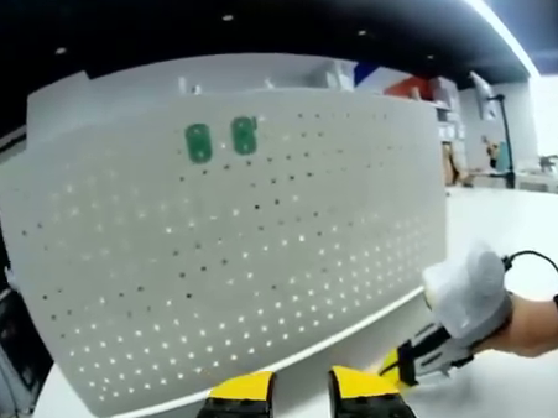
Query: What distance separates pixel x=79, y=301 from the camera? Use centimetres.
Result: 22.3
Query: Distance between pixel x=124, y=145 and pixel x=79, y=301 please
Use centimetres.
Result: 17.9
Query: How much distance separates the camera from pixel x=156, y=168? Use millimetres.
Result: 258
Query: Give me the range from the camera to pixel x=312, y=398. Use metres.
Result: 0.258
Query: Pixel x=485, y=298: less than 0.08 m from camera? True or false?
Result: False
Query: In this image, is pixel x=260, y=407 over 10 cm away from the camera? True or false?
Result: False
